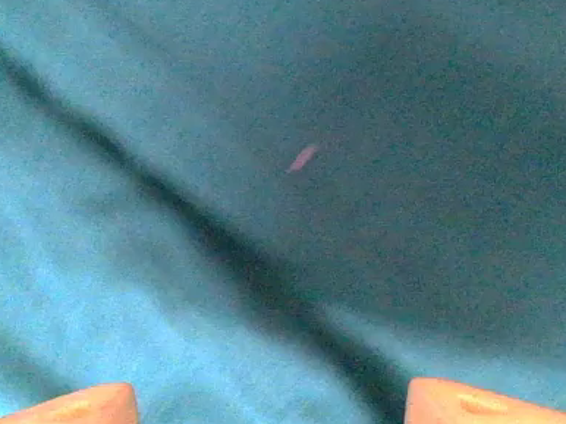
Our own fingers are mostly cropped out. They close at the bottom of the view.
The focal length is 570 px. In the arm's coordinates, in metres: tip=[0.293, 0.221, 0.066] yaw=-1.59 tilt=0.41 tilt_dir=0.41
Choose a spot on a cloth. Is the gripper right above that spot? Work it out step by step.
Cloth: at (74, 50)
Where the gripper would land: (306, 317)
Offset right in the image ~ -0.059 m
Offset up in the image ~ 0.068 m
Image right, in the arm's axes = (cos(yaw), sin(yaw)) = (cos(-1.59), sin(-1.59)) = (-0.019, -1.000)
Image up, in the arm's axes = (-sin(yaw), cos(yaw)) = (1.000, -0.019)
Move = offset right * image right + offset up * image up = -0.059 * (-0.019, -1.000) + 0.068 * (1.000, -0.019) = (0.069, 0.058) m
Target = tip + move = (0.293, 0.221) + (0.069, 0.058) = (0.362, 0.279) m
Length of the move = sqrt(0.069**2 + 0.058**2) = 0.090 m
Lined up (within 0.02 m)? 0.090 >= 0.02, so no
